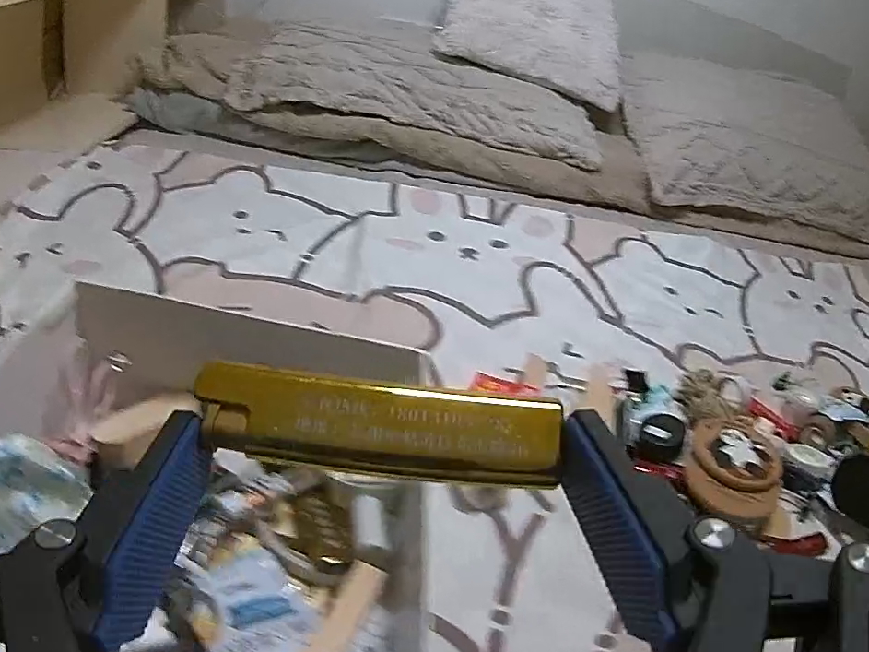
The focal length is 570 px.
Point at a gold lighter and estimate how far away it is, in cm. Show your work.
Location: (330, 422)
Edge pixels: (371, 473), (381, 383)
Size in the image = sqrt((381 - 371)**2 + (473 - 383)**2) = 91 px
True size ~ 1.9 cm
Distance = focal length * true size / size in the image = 570 * 1.9 / 91 = 11.9 cm
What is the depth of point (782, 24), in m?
1.114
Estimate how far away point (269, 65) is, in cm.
92.0
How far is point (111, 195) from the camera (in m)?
0.716
